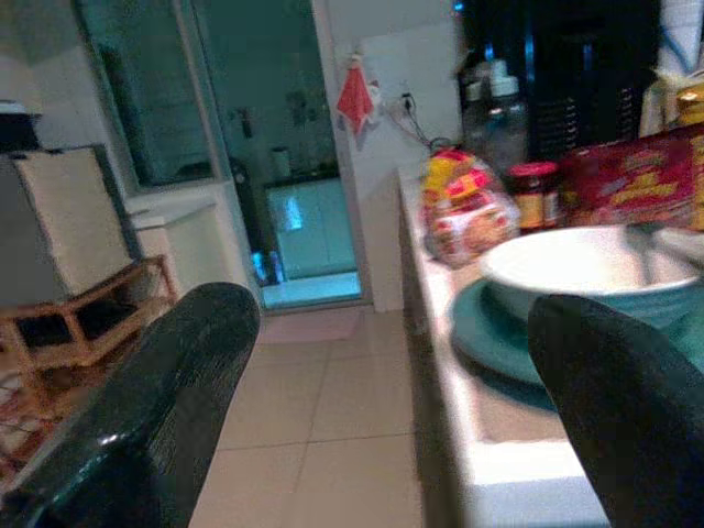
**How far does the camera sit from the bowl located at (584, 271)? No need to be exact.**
0.40 m

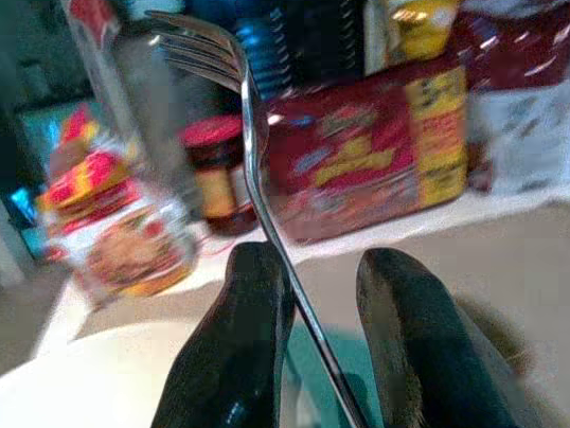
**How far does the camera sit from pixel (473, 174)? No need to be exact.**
0.41 m

